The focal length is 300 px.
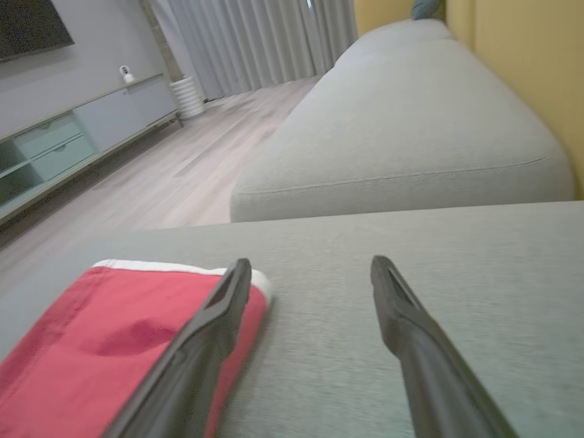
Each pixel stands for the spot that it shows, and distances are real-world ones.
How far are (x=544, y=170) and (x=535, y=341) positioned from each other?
347 mm

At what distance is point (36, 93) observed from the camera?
7.086 feet

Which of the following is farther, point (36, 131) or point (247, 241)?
point (36, 131)

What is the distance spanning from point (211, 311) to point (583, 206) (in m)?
0.32

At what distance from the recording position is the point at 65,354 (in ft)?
0.59

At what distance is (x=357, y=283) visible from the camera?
0.23 meters

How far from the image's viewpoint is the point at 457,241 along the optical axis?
0.24 meters

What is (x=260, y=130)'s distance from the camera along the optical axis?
2192mm

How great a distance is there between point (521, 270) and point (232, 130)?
94.88 inches

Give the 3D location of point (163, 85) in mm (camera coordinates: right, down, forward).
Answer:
(-1177, -1226, 2901)

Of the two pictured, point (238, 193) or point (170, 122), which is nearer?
point (238, 193)

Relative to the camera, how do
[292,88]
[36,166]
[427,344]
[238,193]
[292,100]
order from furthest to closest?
[292,88]
[292,100]
[36,166]
[238,193]
[427,344]

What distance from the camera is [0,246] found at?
1.75m

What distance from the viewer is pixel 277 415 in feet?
0.52

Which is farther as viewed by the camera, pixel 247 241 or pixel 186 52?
pixel 186 52

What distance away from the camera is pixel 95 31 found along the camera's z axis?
2620 mm

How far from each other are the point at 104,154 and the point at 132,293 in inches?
98.45

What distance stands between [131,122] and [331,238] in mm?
2742

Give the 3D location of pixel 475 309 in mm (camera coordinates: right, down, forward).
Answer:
(114, 57, 176)

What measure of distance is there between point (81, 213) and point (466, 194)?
2.01 metres

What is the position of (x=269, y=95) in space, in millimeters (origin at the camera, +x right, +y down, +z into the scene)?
(-234, -1284, 3243)

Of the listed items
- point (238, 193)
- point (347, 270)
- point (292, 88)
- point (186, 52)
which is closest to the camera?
point (347, 270)

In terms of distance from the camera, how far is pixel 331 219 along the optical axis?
1.085 ft
